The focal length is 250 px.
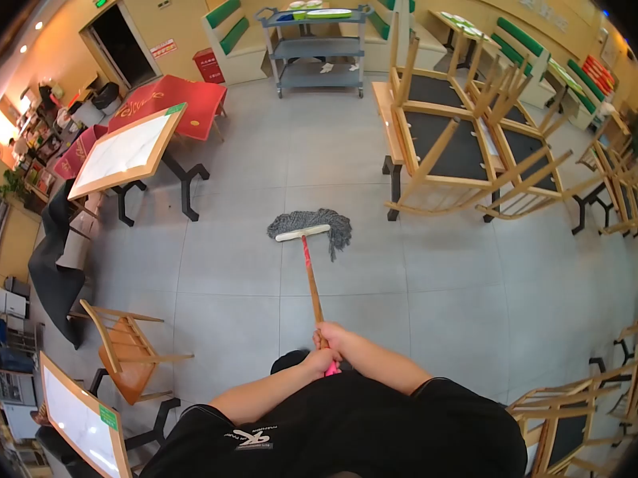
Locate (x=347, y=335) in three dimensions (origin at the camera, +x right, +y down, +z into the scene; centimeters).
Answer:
(6.5, 21.9, 52.4)

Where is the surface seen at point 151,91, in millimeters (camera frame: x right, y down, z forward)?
(-1371, -1245, 1377)

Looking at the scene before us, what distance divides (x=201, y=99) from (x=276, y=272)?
1.439 m

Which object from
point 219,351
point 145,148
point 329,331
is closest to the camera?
point 329,331

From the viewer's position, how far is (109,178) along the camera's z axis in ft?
3.281

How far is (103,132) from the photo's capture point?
1388 mm

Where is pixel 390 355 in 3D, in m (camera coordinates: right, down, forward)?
(0.143, 0.230, 0.429)

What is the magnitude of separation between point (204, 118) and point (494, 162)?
181.4 cm

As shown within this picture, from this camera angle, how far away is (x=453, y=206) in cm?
103.1

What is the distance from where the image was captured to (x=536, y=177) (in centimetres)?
66.4

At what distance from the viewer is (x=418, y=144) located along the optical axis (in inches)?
36.70

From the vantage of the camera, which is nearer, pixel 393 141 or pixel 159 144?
pixel 393 141

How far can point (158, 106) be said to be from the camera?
1381 millimetres

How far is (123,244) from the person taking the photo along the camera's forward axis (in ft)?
5.320

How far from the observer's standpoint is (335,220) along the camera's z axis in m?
1.546

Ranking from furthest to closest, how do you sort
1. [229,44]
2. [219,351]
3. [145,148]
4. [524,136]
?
[229,44]
[219,351]
[145,148]
[524,136]

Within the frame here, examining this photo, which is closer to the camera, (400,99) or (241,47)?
(400,99)

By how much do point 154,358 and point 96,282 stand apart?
1.315 meters

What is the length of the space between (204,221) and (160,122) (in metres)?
0.781

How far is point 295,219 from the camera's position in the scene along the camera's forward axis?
1573 millimetres

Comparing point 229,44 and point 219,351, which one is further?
point 229,44

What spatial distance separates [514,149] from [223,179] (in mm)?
1878

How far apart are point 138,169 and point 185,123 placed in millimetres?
642
